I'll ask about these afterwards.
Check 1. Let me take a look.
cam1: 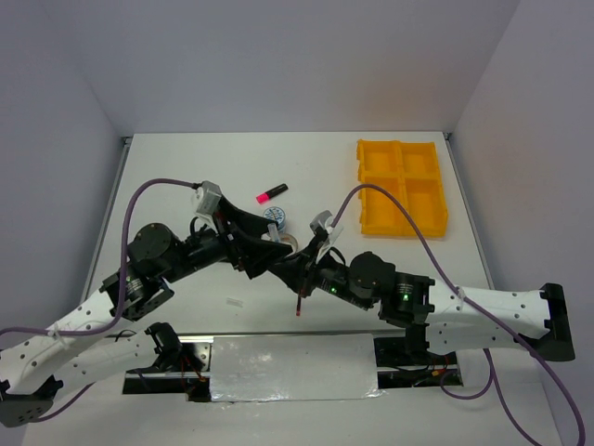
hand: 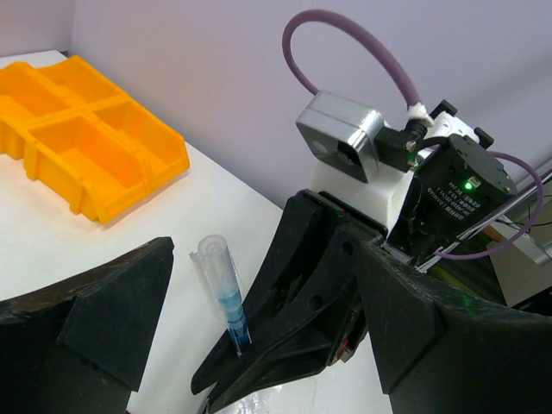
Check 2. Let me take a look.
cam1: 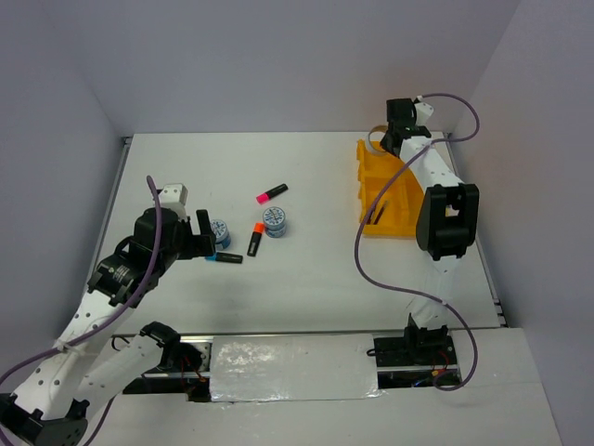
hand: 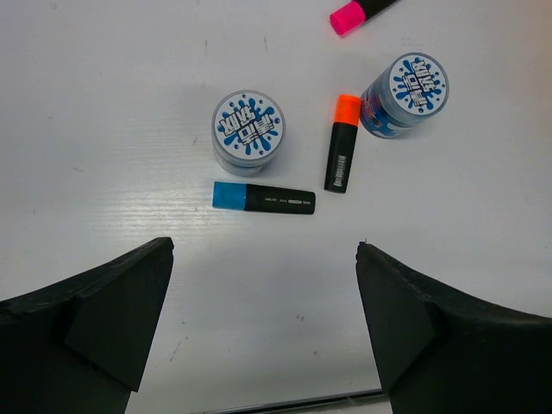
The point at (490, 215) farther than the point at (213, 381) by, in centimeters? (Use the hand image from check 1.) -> 4.0 centimetres.
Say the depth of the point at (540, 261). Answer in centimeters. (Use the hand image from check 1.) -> 73.2 centimetres.
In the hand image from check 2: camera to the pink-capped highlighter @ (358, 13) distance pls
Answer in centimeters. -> 36.9 centimetres.
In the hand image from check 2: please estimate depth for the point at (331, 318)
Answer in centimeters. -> 35.6 centimetres.
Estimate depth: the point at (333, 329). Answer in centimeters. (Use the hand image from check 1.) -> 19.9 centimetres.
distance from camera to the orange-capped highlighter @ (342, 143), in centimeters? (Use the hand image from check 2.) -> 35.6 centimetres.
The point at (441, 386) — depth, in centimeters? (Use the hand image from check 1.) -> 7.4 centimetres.
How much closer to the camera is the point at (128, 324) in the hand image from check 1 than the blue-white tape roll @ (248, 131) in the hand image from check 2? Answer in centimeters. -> 18.0 centimetres.
